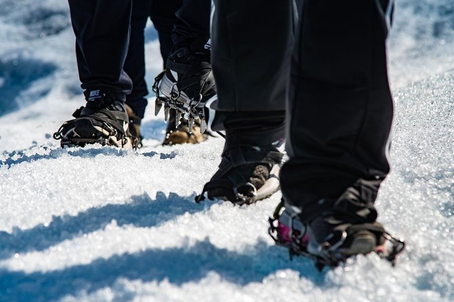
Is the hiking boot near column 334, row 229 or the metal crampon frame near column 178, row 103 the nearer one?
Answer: the hiking boot
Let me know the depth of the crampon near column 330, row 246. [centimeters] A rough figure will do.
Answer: 127 centimeters
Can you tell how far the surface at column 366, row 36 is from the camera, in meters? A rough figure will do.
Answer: 1.29 meters
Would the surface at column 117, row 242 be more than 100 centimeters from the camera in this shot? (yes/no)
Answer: yes
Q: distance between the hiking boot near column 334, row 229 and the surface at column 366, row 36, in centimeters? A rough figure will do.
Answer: 32 centimeters
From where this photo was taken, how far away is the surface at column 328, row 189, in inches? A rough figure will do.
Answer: 52 inches
